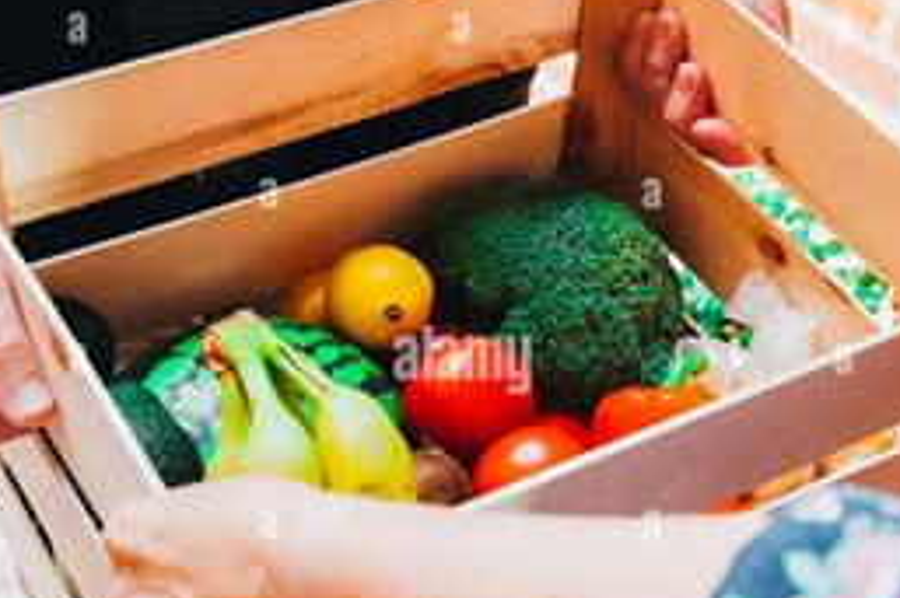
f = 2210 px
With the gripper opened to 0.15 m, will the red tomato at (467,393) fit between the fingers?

Yes.

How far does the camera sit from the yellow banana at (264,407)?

1.24 m.

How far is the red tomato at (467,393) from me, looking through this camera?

1.31 m.

